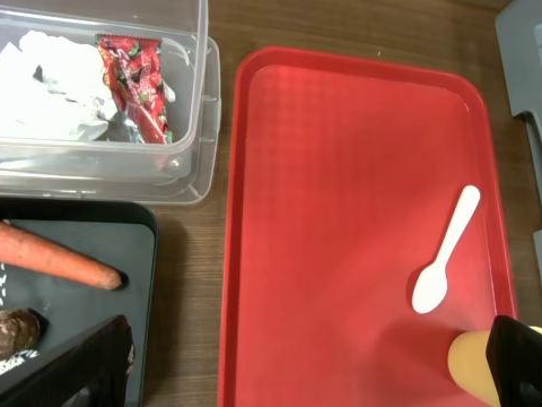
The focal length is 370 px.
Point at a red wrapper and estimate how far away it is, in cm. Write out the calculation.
Position in the image: (130, 54)
Endpoints: (112, 91), (163, 85)
Apparent span = √((163 − 112)² + (91 − 85)²) = 51 px
True span ≈ 4.7 cm
Distance from the camera = focal length × true span / apparent span = 370 × 4.7 / 51 = 34.1 cm
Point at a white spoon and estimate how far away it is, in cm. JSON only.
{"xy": [431, 284], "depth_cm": 37.6}
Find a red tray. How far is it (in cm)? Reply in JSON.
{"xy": [361, 133], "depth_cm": 40.9}
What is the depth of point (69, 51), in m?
0.33
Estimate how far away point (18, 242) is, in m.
0.28
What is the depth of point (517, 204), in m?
0.43
